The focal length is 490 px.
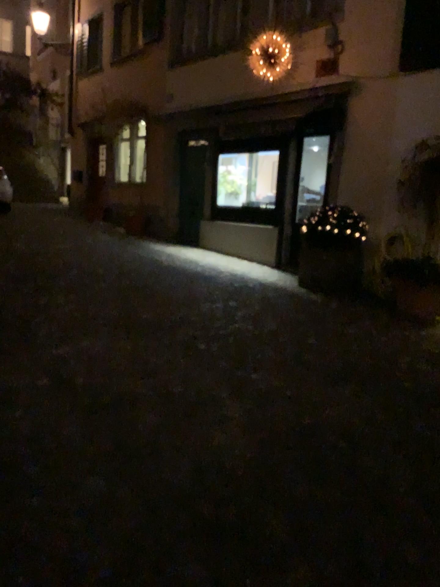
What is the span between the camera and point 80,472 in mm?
2268

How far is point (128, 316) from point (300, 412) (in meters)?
2.21

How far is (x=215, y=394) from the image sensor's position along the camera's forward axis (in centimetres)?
322

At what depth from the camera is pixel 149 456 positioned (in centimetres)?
247

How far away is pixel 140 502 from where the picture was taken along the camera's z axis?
83.3 inches

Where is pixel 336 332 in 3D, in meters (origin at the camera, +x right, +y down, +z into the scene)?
(1.15, 0.44, 4.80)

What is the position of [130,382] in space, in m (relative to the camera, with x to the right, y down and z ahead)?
(-0.59, 0.64, 3.29)

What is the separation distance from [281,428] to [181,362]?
44.4 inches

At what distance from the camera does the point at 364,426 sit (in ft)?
9.55

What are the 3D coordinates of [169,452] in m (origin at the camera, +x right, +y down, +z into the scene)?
(-0.25, 0.84, 2.52)

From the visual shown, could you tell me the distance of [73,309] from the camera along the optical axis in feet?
15.7

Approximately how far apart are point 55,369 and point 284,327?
2261mm

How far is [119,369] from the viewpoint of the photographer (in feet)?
11.5

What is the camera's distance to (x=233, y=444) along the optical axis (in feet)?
8.61

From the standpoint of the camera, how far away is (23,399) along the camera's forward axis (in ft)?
9.57
